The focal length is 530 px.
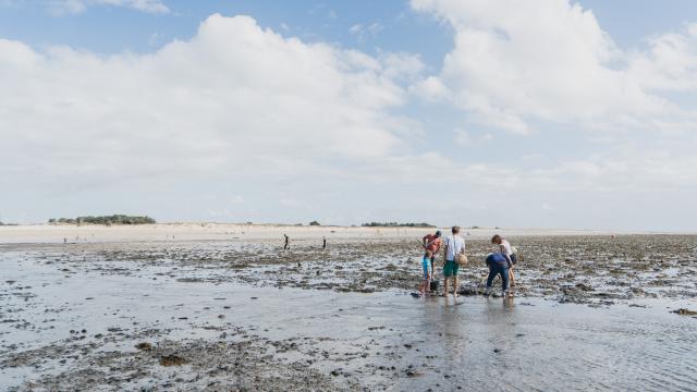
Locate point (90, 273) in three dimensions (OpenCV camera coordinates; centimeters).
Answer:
(-1324, 400, 2708)

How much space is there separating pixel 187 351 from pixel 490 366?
20.8 feet

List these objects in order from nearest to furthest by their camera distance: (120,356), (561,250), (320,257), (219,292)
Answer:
(120,356) → (219,292) → (320,257) → (561,250)

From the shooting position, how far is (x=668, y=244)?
59594mm

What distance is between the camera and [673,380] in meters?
9.23

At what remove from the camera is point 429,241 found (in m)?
20.3

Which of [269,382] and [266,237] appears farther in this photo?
[266,237]

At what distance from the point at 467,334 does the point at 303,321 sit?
14.9 ft

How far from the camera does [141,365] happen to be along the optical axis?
10.3 meters

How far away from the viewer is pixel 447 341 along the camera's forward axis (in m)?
12.2

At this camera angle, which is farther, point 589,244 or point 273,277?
point 589,244

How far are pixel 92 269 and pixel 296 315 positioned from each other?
18.8 metres

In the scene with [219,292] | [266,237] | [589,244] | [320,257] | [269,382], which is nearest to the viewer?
[269,382]

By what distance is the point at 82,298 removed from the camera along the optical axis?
18.8 m

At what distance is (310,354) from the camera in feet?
36.7

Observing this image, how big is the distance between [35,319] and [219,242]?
46305mm

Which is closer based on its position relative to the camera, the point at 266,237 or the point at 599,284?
the point at 599,284

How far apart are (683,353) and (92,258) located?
3619 centimetres

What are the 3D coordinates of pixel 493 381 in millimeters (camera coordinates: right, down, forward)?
(2544, 3249, 9219)

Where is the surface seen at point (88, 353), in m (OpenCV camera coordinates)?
(-5.54, 3.36, 11.24)

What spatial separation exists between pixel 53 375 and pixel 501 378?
8.15 metres

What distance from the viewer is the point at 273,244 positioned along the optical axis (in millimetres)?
56750

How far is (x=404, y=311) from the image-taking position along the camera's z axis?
16.1 meters
